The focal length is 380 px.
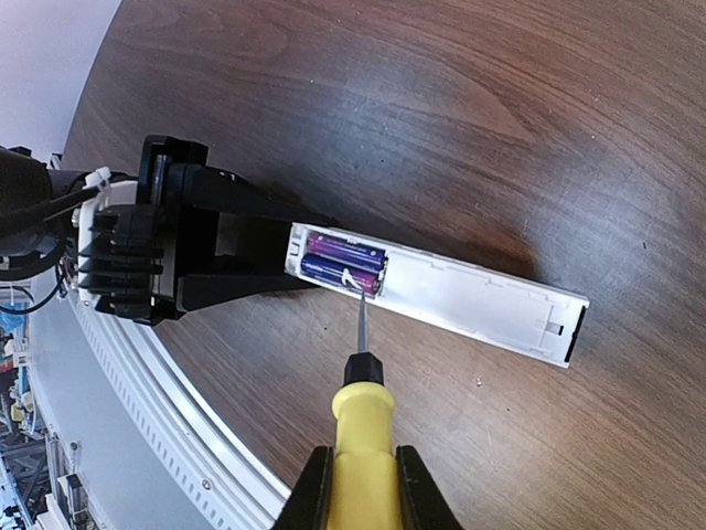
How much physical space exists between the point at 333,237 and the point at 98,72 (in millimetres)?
509

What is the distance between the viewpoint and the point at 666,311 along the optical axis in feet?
0.427

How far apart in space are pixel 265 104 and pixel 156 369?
0.256 m

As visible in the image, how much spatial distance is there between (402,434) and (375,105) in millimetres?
185

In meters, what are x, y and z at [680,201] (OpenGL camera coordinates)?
(0.148, 0.028, -0.126)

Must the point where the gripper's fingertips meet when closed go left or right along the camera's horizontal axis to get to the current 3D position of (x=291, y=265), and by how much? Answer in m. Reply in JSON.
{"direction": "left", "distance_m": 0.037}

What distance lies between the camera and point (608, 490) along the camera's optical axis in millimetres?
138

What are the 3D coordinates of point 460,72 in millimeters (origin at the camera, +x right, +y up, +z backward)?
(54, 100, -176)

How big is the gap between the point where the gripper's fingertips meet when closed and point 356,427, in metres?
0.013

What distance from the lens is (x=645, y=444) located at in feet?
0.429

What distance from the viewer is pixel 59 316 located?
18.20 inches

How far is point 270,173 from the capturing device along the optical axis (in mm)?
236

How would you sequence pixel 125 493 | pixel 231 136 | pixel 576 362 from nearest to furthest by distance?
1. pixel 576 362
2. pixel 231 136
3. pixel 125 493

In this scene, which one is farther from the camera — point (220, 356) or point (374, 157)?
point (220, 356)

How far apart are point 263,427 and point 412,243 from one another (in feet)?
0.551

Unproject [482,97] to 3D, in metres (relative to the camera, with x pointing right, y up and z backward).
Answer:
(0.063, 0.084, -0.171)

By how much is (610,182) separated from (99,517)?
84.2 centimetres

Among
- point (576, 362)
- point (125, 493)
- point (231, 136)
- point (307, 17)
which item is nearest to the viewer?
point (576, 362)

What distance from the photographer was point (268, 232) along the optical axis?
23.8cm

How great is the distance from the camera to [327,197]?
215mm

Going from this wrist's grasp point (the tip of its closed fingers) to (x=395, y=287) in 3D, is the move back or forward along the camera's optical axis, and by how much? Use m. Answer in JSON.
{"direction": "forward", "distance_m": 0.078}

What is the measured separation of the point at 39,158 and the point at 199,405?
1.856ft

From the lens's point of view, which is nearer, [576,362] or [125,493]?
[576,362]

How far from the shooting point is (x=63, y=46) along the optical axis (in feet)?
1.279

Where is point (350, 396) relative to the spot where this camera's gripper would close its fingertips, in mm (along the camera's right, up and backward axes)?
(-4, 17, -8)

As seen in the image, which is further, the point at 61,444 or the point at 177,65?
the point at 61,444

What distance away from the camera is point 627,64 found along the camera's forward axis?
0.438ft
